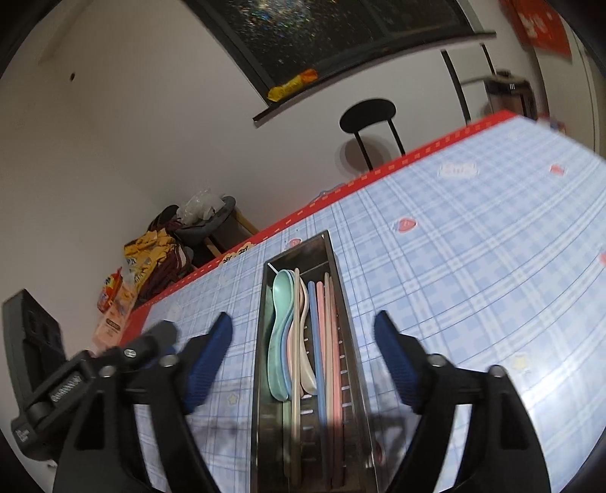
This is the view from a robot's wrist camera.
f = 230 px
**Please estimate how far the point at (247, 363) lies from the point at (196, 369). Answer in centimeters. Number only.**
20.3

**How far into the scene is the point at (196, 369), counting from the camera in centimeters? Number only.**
7.6

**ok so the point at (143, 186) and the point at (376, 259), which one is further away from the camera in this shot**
point at (143, 186)

